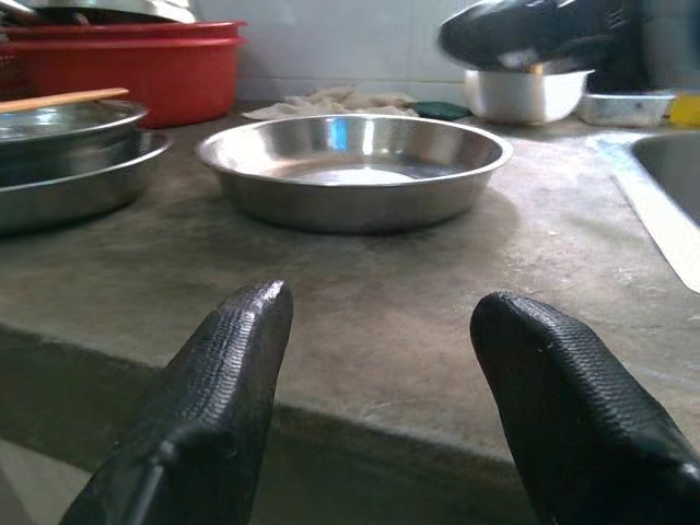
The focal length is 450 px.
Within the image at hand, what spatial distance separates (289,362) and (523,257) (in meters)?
0.13

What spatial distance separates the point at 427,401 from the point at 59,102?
0.33 m

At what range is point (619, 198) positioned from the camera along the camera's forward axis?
285 millimetres

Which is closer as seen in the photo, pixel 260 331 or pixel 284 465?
pixel 260 331

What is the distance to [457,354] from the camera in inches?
5.74

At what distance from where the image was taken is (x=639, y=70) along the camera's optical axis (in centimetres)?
18.2

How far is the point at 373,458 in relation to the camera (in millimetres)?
125

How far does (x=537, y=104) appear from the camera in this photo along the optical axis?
0.48m

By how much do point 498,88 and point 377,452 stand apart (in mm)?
467

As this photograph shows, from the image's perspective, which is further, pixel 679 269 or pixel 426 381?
pixel 679 269

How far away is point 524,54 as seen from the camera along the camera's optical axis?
0.21 meters

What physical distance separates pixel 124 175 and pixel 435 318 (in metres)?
0.20

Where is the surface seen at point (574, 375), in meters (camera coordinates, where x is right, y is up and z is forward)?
(0.033, -0.017, 0.066)

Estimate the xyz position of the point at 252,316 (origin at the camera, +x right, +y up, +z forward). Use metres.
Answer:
(-0.018, -0.010, 0.078)

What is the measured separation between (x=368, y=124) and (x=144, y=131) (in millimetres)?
161

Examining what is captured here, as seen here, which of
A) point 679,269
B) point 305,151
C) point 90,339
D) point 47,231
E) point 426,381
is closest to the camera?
point 426,381

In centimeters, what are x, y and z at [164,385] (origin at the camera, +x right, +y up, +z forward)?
(-2.6, -1.7, 6.2)

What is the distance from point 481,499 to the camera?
4.60 inches

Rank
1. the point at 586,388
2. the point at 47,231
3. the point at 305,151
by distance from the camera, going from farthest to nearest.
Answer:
1. the point at 305,151
2. the point at 47,231
3. the point at 586,388

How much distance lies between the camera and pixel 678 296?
177mm

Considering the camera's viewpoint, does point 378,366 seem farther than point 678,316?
No

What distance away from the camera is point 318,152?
341 mm

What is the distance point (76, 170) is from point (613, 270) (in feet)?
0.92
